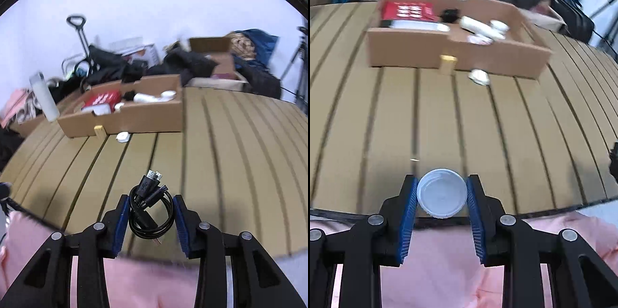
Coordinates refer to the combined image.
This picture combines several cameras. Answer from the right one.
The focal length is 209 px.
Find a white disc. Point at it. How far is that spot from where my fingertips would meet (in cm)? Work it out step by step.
Where the fingertips would meet: at (440, 183), depth ≈ 13.1 cm
White disc: at (479, 77), depth ≈ 32.3 cm
Forward = object depth − fingertip depth = 32.3 − 13.1 = 19.2 cm
Right of the fingertips ≈ 6.2 cm
Down from the fingertips ≈ -11.8 cm
Straight-line distance = √(forward² + right² + down²) = √(19.2² + 6.2² + (-11.8)²) = 23.4 cm
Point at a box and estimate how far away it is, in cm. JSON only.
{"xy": [409, 54], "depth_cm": 30.2}
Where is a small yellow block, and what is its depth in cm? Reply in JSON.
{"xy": [448, 64], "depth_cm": 30.9}
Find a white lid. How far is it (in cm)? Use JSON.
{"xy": [442, 197], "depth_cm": 11.5}
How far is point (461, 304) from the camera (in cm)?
14.6
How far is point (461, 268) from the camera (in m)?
0.171
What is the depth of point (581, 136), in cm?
29.9
